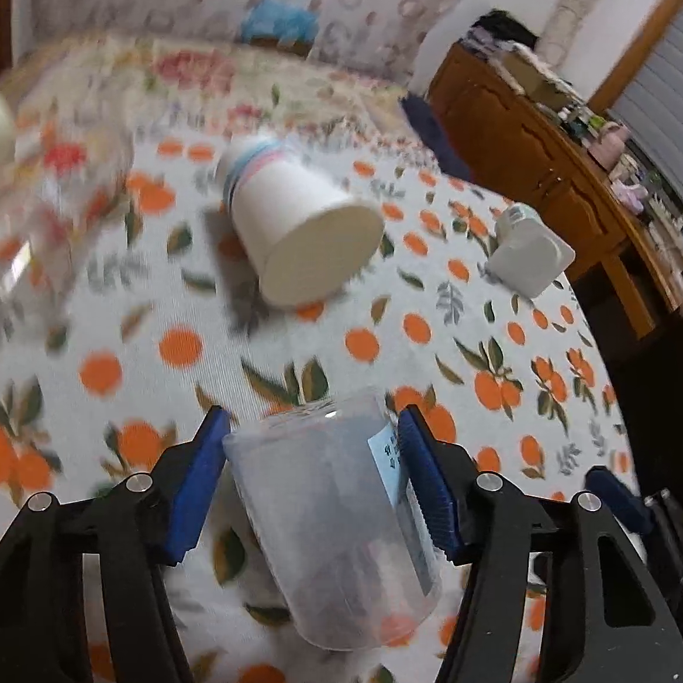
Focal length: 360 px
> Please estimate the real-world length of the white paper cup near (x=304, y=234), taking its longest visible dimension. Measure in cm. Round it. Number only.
9
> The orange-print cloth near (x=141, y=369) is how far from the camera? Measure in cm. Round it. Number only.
15
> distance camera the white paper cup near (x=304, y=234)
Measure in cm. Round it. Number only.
15
